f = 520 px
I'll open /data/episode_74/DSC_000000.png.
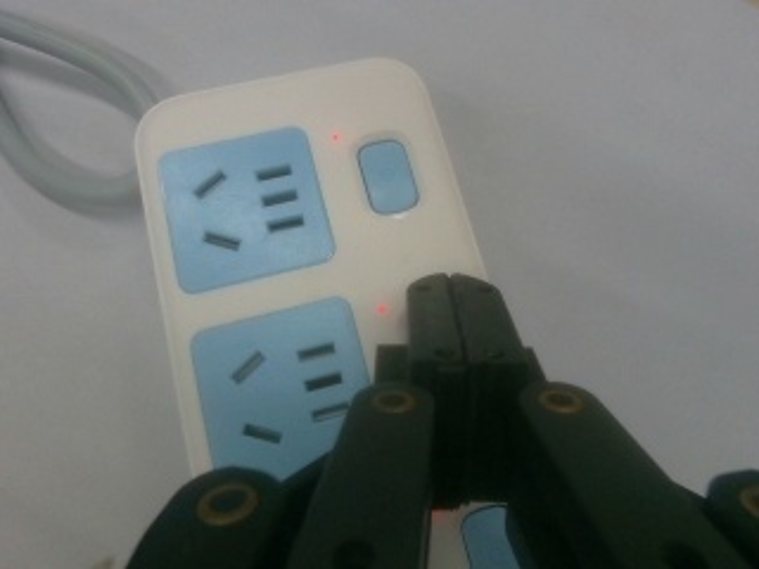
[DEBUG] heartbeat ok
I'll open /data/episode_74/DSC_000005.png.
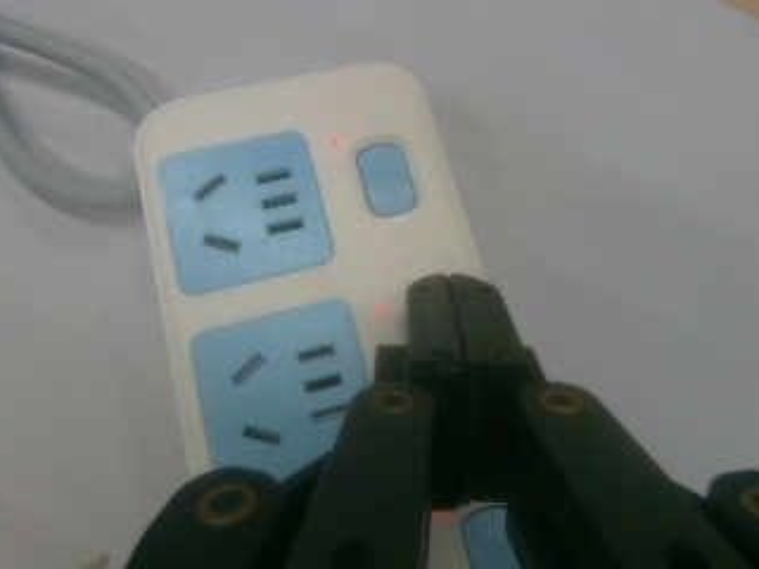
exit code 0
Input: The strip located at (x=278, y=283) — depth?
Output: 11 cm from the camera.
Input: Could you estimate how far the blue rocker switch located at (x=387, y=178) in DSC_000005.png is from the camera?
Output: 12 cm from the camera.
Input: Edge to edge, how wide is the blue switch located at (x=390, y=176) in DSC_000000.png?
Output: About 1 cm.
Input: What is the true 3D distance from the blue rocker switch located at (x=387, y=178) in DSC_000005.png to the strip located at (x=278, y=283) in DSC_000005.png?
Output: Approximately 3 cm.
